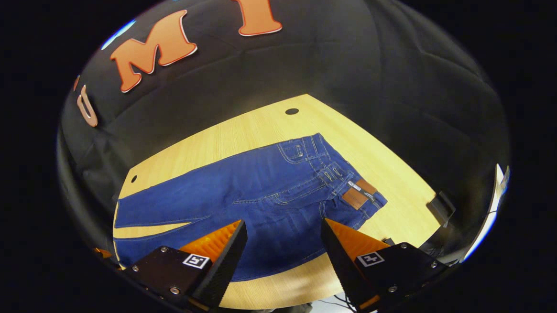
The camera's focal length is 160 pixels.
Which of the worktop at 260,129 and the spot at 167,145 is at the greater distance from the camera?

spot at 167,145

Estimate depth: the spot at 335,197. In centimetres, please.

24.3

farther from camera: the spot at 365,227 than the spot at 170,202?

nope

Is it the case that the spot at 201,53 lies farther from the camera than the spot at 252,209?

yep

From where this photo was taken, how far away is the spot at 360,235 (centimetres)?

9.4

